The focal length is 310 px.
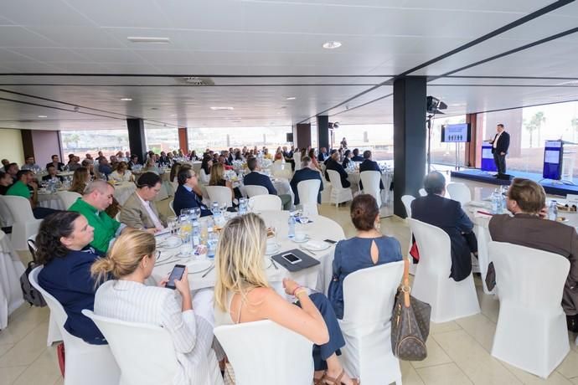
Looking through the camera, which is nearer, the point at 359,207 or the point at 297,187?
the point at 359,207

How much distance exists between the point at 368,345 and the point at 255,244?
1.02 meters

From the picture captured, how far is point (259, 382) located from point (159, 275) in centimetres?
104

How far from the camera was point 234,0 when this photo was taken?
256cm

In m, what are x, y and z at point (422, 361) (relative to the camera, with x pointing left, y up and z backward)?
(-0.97, -1.23, -2.29)

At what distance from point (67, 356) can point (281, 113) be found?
39.1ft

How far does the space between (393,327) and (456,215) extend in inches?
53.9

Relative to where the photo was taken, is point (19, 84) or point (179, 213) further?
point (19, 84)

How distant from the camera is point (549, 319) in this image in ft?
6.74

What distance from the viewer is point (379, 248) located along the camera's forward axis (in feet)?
6.12

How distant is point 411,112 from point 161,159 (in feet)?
36.4

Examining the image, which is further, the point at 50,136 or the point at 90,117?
the point at 50,136

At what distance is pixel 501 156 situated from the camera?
32.1ft

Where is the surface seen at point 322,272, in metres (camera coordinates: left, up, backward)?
(-0.26, -0.61, -2.41)

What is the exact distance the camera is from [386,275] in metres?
1.71

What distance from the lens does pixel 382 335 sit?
1.87 meters

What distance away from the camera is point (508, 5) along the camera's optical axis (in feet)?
9.29

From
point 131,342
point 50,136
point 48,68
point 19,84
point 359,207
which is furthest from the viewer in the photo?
point 50,136

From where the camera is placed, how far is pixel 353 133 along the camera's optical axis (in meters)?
29.4

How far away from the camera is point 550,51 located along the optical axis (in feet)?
14.8

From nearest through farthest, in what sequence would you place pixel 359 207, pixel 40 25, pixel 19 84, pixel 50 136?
pixel 359 207
pixel 40 25
pixel 19 84
pixel 50 136

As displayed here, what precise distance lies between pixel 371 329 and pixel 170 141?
23714 mm

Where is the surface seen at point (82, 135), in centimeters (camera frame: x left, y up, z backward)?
(1464, 407, -2225)
